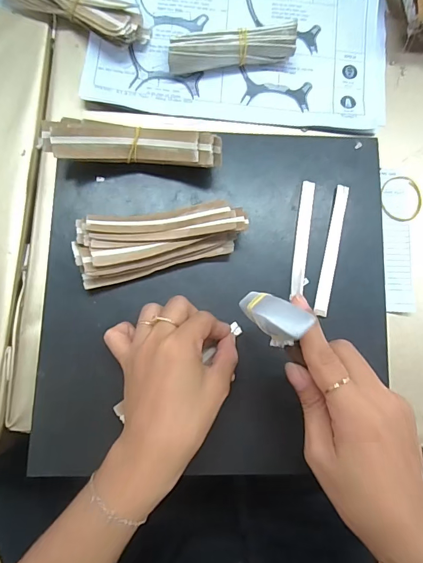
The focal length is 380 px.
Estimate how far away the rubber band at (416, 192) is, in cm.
38.4
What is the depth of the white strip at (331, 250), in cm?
34.9
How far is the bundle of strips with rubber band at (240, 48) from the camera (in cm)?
38.0
